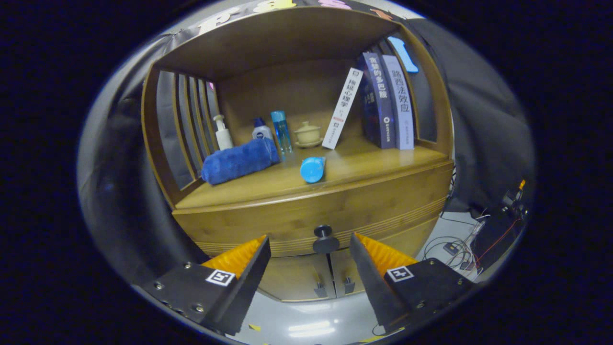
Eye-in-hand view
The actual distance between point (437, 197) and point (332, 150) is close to 28cm.
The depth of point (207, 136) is 36cm.
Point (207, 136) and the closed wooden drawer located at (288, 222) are 37cm apart.
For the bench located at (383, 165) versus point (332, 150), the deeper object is point (332, 150).
